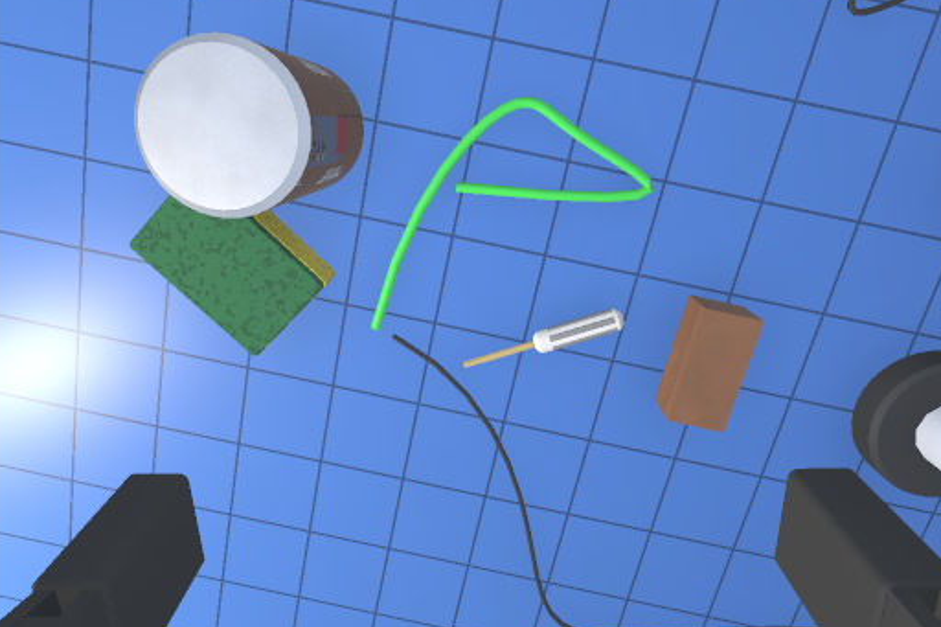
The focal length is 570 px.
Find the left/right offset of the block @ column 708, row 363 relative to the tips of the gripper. 13.5 cm to the right
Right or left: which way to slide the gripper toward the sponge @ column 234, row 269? Left
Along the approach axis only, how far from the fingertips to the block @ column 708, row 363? 23.4 cm
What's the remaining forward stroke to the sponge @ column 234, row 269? 23.8 cm
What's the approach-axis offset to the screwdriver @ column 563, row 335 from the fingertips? 25.0 cm
